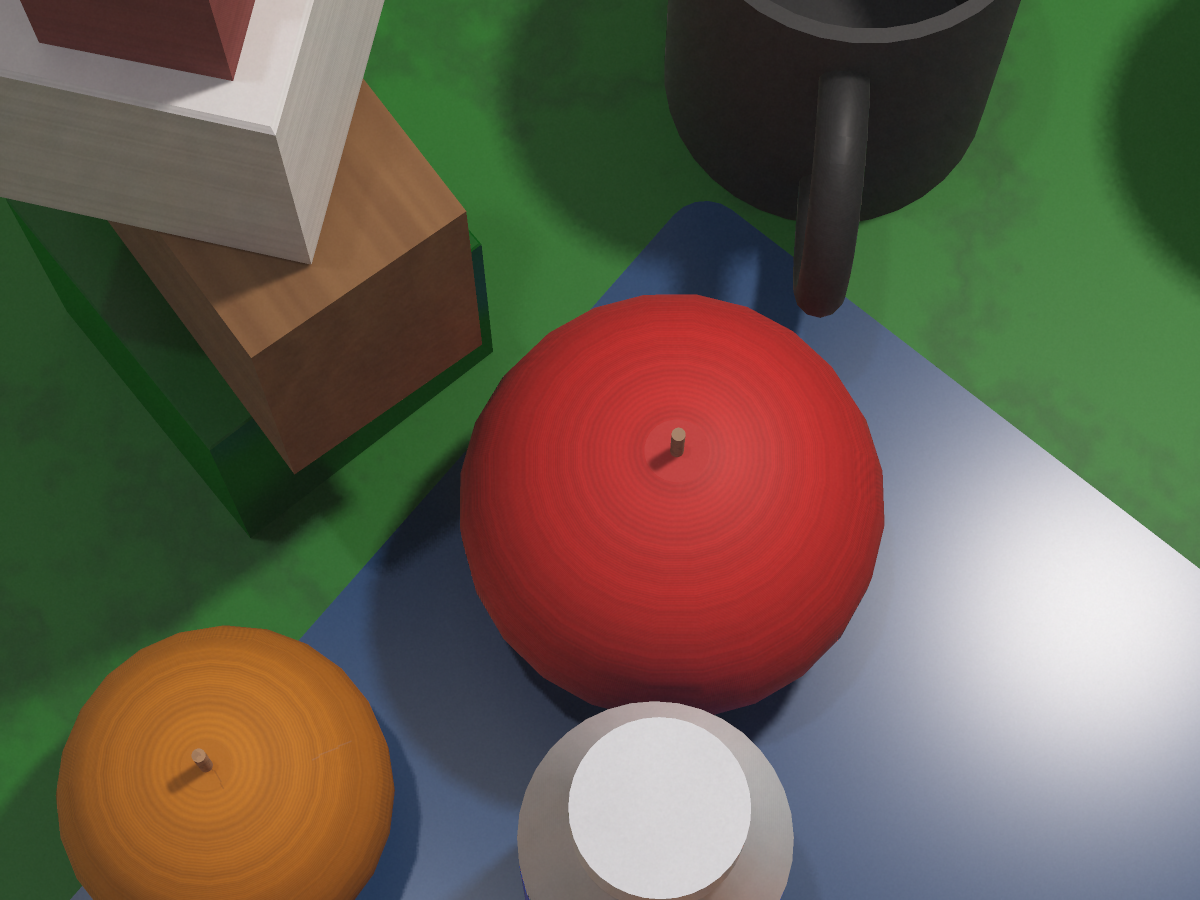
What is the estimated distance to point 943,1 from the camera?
0.608 m

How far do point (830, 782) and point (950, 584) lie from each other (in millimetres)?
49

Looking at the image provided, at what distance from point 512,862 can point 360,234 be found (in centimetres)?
15.9

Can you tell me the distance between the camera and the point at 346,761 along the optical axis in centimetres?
51.4

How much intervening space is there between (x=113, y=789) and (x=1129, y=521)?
0.713 ft

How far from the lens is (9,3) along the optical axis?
16.00 inches

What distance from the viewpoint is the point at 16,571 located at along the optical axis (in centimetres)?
57.6

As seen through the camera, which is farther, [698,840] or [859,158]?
[859,158]

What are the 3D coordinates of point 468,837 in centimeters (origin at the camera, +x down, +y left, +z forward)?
(7.8, 2.7, 56.0)

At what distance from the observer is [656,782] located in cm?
45.6

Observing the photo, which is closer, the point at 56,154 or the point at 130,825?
the point at 56,154

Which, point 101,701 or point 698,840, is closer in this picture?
point 698,840

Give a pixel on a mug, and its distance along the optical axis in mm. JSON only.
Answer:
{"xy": [840, 82], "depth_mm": 521}

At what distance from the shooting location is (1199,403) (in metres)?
0.587

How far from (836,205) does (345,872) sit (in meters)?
0.155

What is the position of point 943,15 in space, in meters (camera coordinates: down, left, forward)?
(-0.080, -0.063, 0.512)

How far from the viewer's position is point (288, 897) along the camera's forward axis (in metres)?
0.509

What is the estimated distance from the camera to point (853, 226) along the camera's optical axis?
522 mm
